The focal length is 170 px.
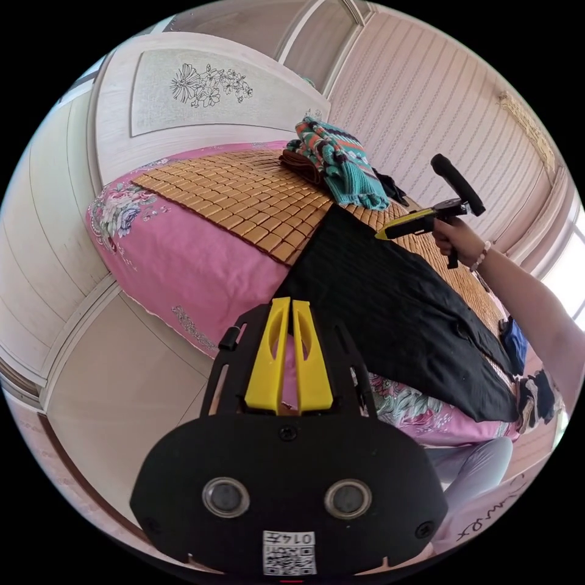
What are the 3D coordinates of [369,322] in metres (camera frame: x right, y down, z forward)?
(0.109, 0.035, 0.232)

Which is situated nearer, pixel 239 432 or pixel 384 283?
pixel 239 432

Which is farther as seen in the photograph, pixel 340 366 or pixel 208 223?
pixel 208 223

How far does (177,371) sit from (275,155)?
3.672 ft

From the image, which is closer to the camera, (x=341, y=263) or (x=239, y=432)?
(x=239, y=432)

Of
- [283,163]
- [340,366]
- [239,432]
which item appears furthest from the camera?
[283,163]

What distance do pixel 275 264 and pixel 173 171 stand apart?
1.563 feet

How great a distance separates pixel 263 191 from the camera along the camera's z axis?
0.39 metres

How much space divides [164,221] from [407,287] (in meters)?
0.49

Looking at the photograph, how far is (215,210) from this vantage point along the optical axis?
283mm

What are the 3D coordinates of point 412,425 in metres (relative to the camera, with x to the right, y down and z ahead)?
(0.205, 0.220, 0.205)

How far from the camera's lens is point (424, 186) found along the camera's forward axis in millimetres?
1465

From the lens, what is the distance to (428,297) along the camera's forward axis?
30.0cm

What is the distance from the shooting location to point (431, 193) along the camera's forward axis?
1.48 m

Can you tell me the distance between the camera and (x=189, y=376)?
60.8 cm

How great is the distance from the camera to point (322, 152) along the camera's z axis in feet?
1.29

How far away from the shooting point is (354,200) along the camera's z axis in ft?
1.62

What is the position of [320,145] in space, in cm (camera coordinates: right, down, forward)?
(7.9, -46.0, 39.3)

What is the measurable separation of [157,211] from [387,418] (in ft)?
1.83

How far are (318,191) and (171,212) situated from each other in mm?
450

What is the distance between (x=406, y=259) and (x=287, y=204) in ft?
1.03

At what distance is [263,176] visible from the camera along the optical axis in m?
0.45

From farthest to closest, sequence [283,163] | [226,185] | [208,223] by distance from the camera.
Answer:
[283,163]
[226,185]
[208,223]
